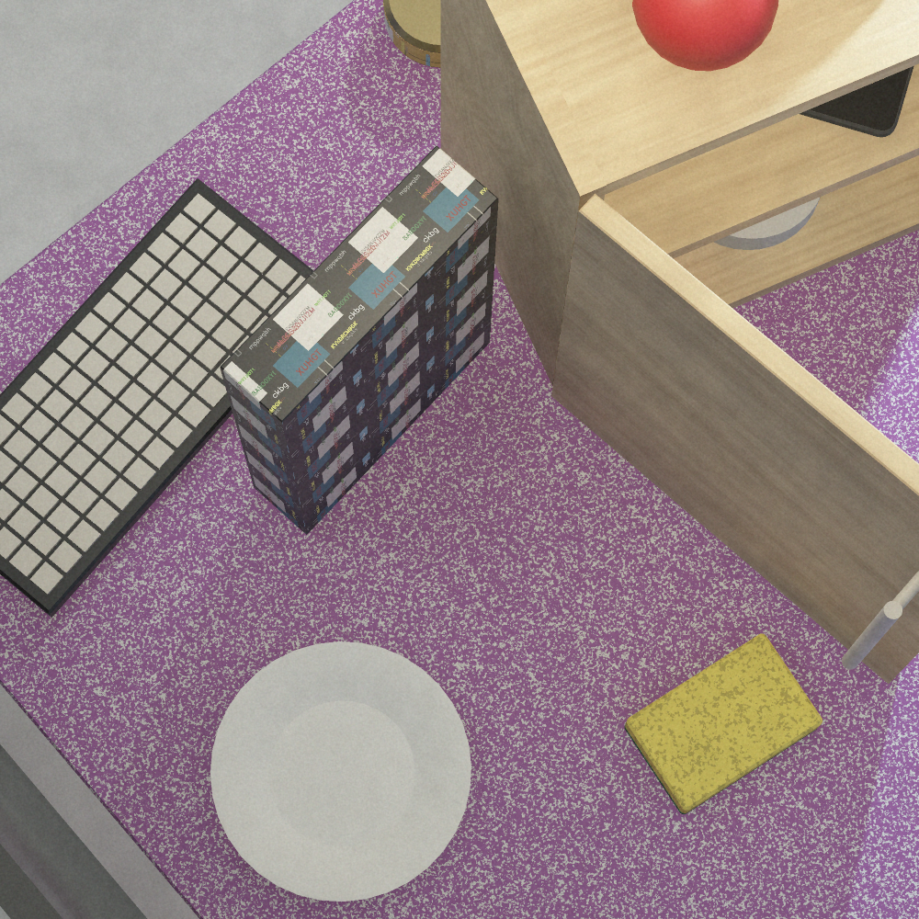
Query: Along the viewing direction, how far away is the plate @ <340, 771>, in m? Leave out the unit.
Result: 1.75
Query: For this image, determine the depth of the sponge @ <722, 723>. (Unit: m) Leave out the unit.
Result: 1.74
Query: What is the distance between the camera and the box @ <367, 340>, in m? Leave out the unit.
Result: 1.54
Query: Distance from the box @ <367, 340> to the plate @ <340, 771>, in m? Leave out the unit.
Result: 0.35
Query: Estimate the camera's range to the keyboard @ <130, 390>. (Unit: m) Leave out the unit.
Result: 1.81
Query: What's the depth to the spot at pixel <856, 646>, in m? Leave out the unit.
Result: 1.61
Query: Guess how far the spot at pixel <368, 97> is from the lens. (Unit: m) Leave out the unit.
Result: 1.88
